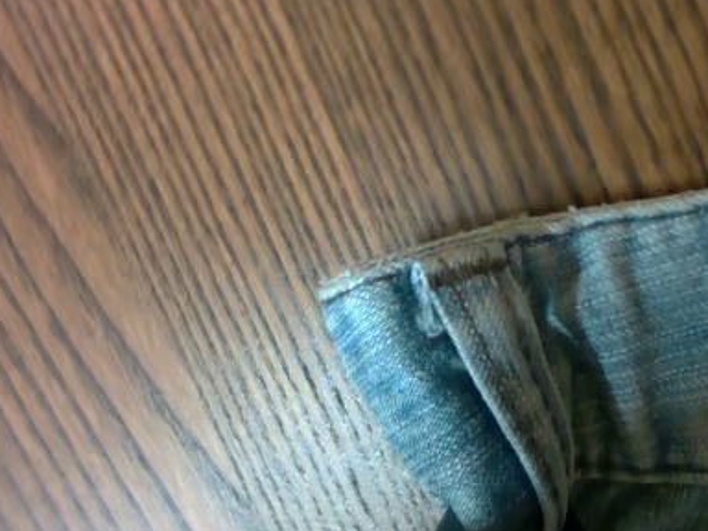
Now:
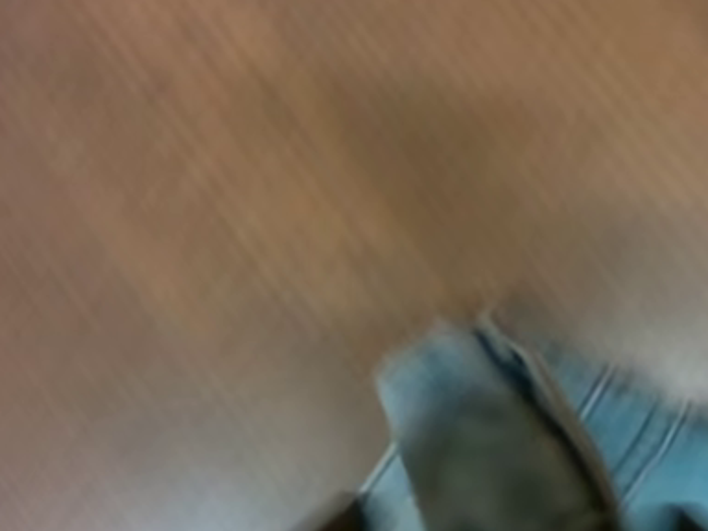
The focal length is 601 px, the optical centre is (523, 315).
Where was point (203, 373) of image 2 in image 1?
out of view
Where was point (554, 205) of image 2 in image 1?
out of view
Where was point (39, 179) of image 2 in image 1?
out of view
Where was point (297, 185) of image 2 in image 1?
out of view
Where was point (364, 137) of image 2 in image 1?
out of view
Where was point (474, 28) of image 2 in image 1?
out of view
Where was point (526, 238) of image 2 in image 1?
out of view
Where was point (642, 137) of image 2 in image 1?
out of view
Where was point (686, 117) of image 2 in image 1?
out of view
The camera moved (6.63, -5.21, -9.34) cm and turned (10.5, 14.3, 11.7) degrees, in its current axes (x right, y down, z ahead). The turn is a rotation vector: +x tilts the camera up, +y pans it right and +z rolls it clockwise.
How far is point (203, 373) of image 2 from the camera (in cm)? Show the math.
In image 1: out of view, so can't triangulate
Estimated depth: about 18.5 cm
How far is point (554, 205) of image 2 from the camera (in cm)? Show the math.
In image 1: out of view, so can't triangulate
Estimated depth: about 19.1 cm
